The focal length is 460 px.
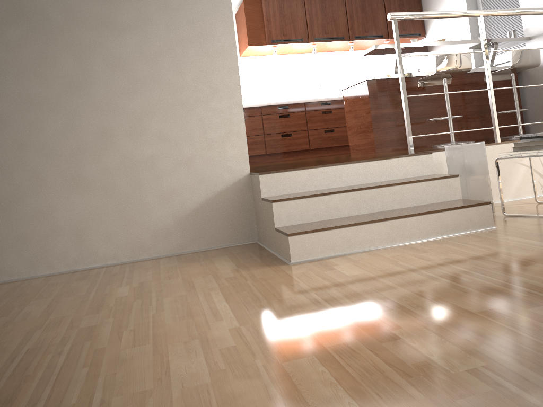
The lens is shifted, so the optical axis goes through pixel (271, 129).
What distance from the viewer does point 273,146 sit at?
20.3 ft

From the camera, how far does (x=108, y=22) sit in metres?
2.91

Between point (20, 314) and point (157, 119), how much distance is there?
4.37 feet

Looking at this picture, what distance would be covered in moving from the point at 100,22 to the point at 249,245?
1679 millimetres

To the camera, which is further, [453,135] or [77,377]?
[453,135]

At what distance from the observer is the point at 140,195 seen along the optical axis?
2.87 meters

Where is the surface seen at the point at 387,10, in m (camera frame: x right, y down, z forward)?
(1.69, -1.73, 6.78)

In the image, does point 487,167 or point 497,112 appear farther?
point 497,112

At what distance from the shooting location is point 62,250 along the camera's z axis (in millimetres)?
2731

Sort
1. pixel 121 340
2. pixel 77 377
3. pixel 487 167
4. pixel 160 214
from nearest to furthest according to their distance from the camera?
pixel 77 377, pixel 121 340, pixel 160 214, pixel 487 167

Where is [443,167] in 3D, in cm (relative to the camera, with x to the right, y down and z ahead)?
(126, 28, 342)

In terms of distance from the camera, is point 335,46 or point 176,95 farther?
point 335,46

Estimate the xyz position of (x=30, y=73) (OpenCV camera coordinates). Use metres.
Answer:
(-1.44, -0.33, 2.77)

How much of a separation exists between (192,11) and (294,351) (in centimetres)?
232

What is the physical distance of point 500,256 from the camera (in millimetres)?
2022

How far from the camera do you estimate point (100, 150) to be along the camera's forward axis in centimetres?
283

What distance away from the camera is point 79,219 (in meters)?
2.77

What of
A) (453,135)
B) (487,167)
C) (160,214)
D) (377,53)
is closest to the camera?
(160,214)

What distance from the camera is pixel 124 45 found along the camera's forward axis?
2.92 m

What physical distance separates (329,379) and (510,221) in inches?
81.6

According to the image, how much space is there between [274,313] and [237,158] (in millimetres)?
1509

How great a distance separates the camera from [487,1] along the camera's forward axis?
230 inches

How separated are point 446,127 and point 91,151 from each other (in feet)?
11.9
